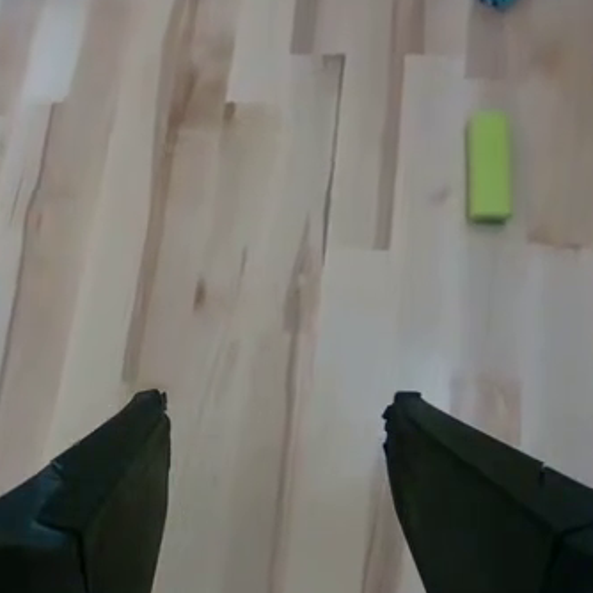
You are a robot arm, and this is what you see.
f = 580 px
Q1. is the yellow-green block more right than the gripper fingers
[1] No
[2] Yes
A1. 2

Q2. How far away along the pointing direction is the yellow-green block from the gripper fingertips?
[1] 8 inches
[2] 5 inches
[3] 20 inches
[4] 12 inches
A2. 4

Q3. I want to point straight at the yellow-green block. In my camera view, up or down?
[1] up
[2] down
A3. 1

